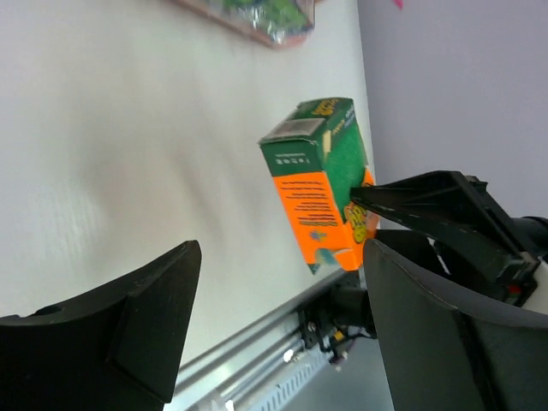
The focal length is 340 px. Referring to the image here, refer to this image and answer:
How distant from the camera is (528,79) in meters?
0.606

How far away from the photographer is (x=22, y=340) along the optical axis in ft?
0.162

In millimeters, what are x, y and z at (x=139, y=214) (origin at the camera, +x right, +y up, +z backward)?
(-127, -8, -303)

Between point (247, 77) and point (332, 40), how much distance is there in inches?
11.62

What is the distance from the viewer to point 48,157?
0.248 metres

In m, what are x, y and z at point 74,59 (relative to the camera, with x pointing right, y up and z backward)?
(-0.164, 0.118, -0.267)

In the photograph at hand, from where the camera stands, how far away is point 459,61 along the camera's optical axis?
0.665 metres

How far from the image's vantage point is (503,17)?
61.4 centimetres

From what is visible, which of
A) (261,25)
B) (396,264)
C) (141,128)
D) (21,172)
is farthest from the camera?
(261,25)

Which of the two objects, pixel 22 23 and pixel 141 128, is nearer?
pixel 22 23

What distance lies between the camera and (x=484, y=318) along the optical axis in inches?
2.50

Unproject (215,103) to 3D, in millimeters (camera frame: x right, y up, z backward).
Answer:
(-73, 119, -387)

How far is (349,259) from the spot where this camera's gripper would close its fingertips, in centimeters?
12.7

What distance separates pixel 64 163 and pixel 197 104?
155 mm

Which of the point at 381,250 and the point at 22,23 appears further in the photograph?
the point at 22,23

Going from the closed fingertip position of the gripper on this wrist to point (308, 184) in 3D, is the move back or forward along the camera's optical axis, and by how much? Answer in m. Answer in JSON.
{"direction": "forward", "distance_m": 0.086}

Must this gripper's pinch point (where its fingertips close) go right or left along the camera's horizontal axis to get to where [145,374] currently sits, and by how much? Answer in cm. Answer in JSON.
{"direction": "left", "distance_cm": 3.8}

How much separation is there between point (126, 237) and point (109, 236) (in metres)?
0.015

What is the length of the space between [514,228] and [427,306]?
180mm

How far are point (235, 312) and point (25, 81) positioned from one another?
295 millimetres

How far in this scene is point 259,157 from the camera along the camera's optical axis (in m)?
0.443

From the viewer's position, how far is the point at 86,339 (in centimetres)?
6.5

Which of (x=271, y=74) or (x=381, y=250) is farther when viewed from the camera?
(x=271, y=74)

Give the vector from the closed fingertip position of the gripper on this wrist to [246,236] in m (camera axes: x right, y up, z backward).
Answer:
(-0.041, -0.019, -0.267)

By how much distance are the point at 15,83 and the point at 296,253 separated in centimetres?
37.7

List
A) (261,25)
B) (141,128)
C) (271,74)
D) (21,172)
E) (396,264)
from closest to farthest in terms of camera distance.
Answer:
(396,264), (21,172), (141,128), (261,25), (271,74)

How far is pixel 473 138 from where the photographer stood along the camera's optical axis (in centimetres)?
67.2
